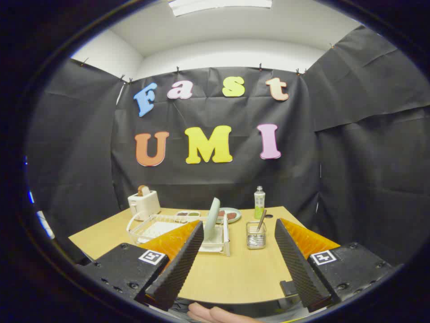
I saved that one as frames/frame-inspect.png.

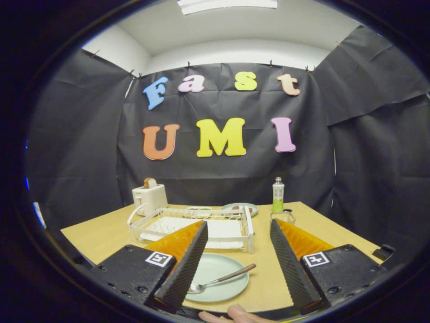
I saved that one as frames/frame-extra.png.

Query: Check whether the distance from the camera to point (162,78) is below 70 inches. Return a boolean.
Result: True
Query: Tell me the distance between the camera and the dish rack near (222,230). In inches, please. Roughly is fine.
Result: ~20 inches
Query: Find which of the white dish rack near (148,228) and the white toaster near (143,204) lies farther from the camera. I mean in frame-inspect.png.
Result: The white toaster
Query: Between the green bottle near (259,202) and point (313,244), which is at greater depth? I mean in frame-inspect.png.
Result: The green bottle near (259,202)
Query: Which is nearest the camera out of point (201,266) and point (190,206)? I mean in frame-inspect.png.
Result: Point (201,266)
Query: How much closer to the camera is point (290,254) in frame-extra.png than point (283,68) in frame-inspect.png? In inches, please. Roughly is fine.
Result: 38 inches
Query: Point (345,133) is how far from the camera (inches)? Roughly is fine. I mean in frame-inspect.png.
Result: ~24 inches
